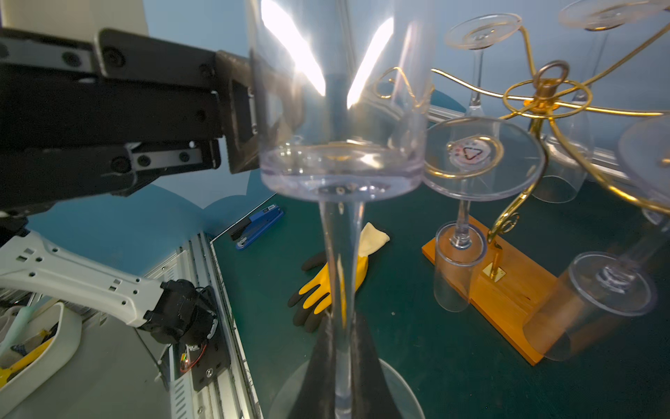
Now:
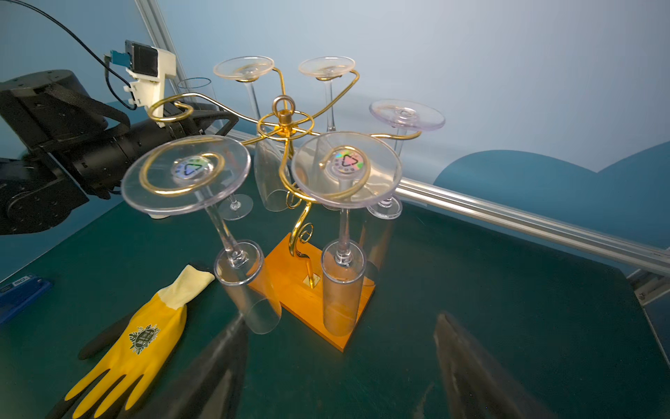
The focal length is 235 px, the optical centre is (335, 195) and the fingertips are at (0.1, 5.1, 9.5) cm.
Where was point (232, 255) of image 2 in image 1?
[460, 235]
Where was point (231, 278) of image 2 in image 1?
[454, 257]
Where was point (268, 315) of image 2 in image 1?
[461, 297]
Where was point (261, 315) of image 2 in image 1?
[455, 294]
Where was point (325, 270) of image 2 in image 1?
[576, 284]
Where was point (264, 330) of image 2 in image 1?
[450, 307]
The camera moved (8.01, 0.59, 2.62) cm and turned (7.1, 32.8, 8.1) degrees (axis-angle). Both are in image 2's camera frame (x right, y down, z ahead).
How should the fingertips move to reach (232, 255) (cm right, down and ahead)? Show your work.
In image 1: (460, 235)
Lens distortion: small
With the camera's turn undone = (460, 235) rotated by (-7.1, -32.8, -8.1) degrees = (322, 252)
Shift in x = 322 − 232 = 90 px
Pixels from centre = 322 − 335 = -13 px
Depth = (focal length × move right − pixels from centre × move ahead) / shift = (235 × 8.01 − (-13) × 2.62) / 90 = (1882.35 − (-34.06)) / 90 = 1916.41 / 90 = 21.3 cm
Right of the camera ≈ -9.4 cm
Down from the camera ≈ 5.0 cm
Offset = (right, down, depth) − fingertips = (-9.4, 5.0, 21.3) − (0.1, 5.1, 9.5) = (-9.5, -0.1, 11.8) cm
Between the fingers? no
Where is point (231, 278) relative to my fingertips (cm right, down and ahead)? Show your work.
In image 1: (454, 257)
Lens distortion: small
With the camera's turn undone = (454, 257) rotated by (-7.1, -32.8, -8.1) degrees = (321, 274)
Shift in x = 321 − 231 = 90 px
Pixels from centre = 321 − 335 = -14 px
Depth = (focal length × move right − pixels from centre × move ahead) / shift = (235 × 8.01 − (-14) × 2.62) / 90 = (1882.35 − (-36.68)) / 90 = 1919.03 / 90 = 21.3 cm
Right of the camera ≈ -9.5 cm
Down from the camera ≈ 7.0 cm
Offset = (right, down, depth) − fingertips = (-9.5, 7.0, 21.3) − (0.1, 5.1, 9.5) = (-9.6, 1.9, 11.8) cm
Between the fingers? no
